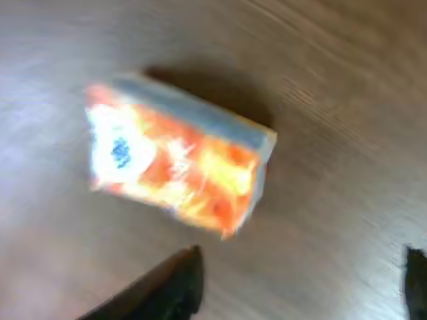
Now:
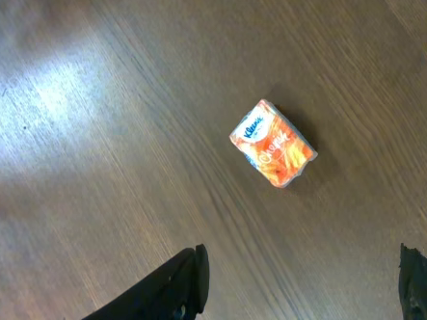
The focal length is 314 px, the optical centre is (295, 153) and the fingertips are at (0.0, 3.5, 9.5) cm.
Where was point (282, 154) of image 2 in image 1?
[205, 174]
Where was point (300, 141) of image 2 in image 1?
[217, 138]
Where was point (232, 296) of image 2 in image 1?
out of view
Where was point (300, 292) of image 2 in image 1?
out of view
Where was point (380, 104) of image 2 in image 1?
out of view
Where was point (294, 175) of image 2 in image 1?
[249, 206]
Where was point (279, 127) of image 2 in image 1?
[161, 129]
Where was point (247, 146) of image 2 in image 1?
[134, 187]
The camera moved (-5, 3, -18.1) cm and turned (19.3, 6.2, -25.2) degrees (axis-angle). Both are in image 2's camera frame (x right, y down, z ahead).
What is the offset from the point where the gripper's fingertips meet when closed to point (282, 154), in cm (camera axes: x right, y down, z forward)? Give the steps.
In image 1: (205, 174)
Lens distortion: small
With the camera's turn undone = (205, 174) rotated by (-19.3, -6.2, 25.2) degrees = (136, 232)
Parallax in x = 136 - 282 = -146 px
Pixels from centre = 136 - 295 = -159 px
Depth = (focal length · move right - pixels from centre · move ahead) / parallax = (314 · (-5) - (-159) · (-18.1)) / (-146) = (-1570 - 2877.9) / (-146) = -4447.9 / (-146) = 30.5 cm
Right of the camera = (x - centre x) · depth / focal length = (282 - 295) · 30.5 / 314 = -1.3 cm
Down from the camera = (y - centre y) · depth / focal length = (154 - 153) · 30.5 / 314 = 0.1 cm
Offset = (right, down, depth) - fingertips = (-1.3, 0.1, 30.5) - (0.0, 3.5, 9.5) = (-1.3, -3.4, 21.0) cm
Is that point where the fingertips would close? no
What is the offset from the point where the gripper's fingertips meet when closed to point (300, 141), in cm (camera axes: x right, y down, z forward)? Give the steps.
In image 1: (217, 138)
Lens distortion: small
With the camera's turn undone = (217, 138) rotated by (-19.3, -6.2, 25.2) degrees = (169, 202)
Parallax in x = 169 - 300 = -131 px
Pixels from centre = 169 - 295 = -126 px
Depth = (focal length · move right - pixels from centre · move ahead) / parallax = (314 · (-5) - (-126) · (-18.1)) / (-131) = (-1570 - 2280.6) / (-131) = -3850.6 / (-131) = 29.4 cm
Right of the camera = (x - centre x) · depth / focal length = (300 - 295) · 29.4 / 314 = 0.5 cm
Down from the camera = (y - centre y) · depth / focal length = (141 - 153) · 29.4 / 314 = -1.1 cm
Offset = (right, down, depth) - fingertips = (0.5, -1.1, 29.4) - (0.0, 3.5, 9.5) = (0.5, -4.6, 19.9) cm
Is that point where the fingertips would close? no
